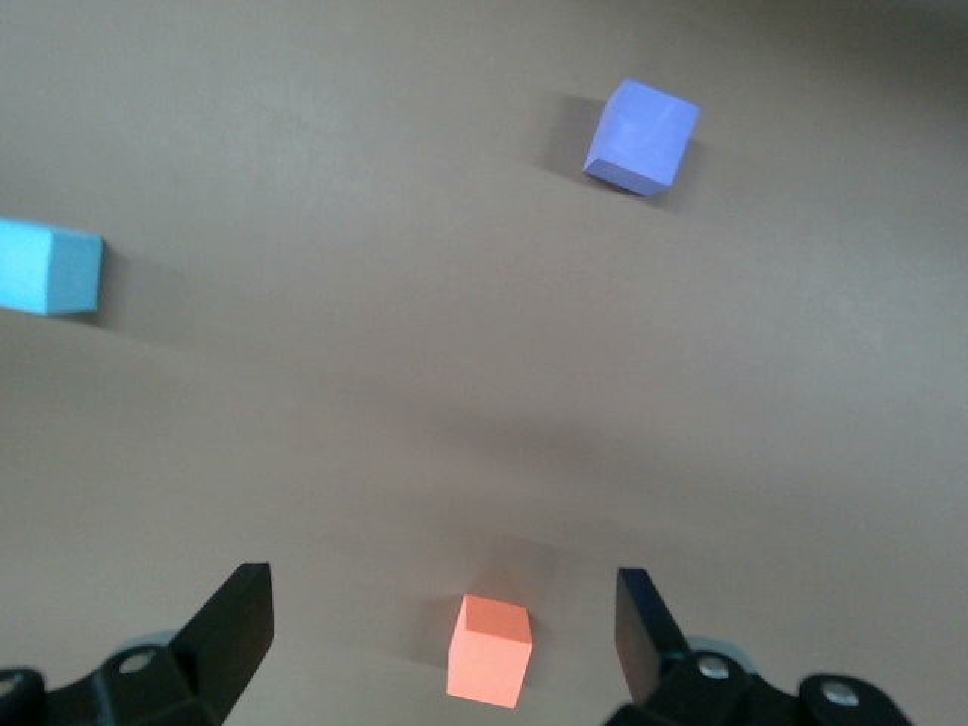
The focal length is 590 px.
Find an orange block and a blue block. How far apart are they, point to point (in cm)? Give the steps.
Orange block: at (492, 643), depth ≈ 49.5 cm
Blue block: at (49, 263), depth ≈ 42.1 cm
Gap across the image ≈ 44.8 cm
Depth gap = 49.5 - 42.1 = 7.4 cm
Straight-line distance = √(gap across the image² + depth gap²) = √(44.8² + 7.4²) = 45.4 cm
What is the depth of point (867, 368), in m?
0.521
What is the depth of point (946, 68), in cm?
48.3
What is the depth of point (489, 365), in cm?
50.8
